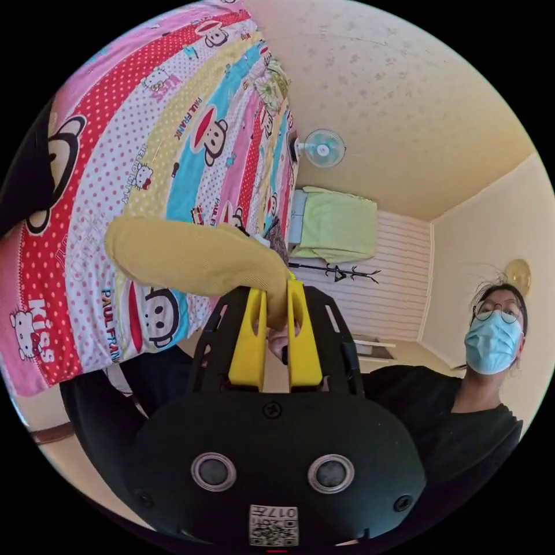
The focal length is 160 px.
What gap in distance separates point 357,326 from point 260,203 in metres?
2.123

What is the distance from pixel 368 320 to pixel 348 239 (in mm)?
1188

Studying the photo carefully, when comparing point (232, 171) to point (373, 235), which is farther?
point (373, 235)

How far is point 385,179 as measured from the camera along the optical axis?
135.0cm

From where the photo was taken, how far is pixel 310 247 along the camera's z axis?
196.7cm

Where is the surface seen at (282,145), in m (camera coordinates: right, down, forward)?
(0.011, -0.918, 0.850)

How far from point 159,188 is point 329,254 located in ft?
6.509

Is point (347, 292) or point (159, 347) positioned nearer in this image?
point (159, 347)

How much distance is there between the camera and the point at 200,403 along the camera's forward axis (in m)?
0.045

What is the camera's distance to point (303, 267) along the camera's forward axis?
225.2cm

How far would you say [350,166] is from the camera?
52.43 inches

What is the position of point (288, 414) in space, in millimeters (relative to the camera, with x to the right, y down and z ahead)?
(3, 44, 45)

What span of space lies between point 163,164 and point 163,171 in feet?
0.055

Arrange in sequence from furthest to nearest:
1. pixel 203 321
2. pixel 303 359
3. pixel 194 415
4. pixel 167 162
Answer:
pixel 203 321 > pixel 167 162 > pixel 303 359 > pixel 194 415

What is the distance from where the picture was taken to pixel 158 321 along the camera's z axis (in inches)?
11.50

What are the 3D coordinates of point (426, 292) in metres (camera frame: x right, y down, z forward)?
(2.266, 0.132, 1.911)

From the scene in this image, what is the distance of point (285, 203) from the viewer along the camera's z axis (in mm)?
1084

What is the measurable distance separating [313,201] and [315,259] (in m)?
0.775

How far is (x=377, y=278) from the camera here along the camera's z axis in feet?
6.728

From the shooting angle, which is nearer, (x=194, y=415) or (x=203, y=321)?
(x=194, y=415)

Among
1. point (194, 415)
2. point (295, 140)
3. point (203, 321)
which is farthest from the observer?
point (295, 140)

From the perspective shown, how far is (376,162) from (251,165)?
138.3cm

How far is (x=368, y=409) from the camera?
0.144 feet
